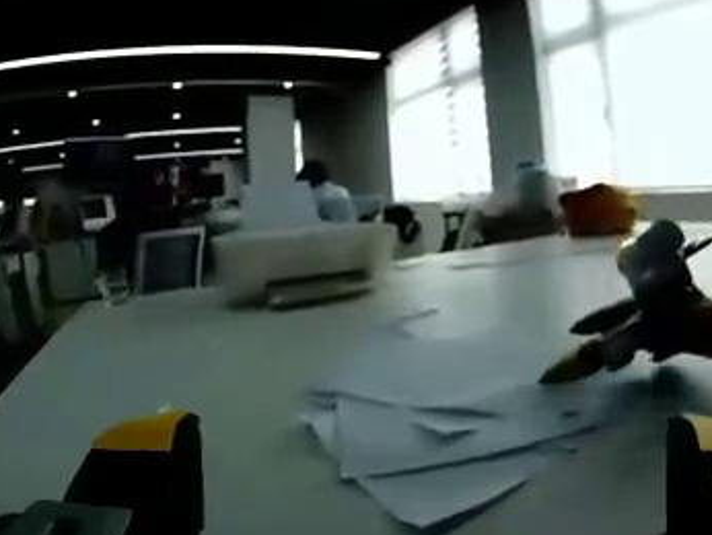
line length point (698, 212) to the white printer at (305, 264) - 7.3 ft.
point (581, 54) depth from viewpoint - 8.0 ft.
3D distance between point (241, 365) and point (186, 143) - 20.1 ft.
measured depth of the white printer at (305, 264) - 3.3 ft.
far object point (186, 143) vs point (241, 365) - Point (186, 143).
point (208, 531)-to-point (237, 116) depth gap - 19.3 ft.
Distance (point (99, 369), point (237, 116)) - 20.5 ft.
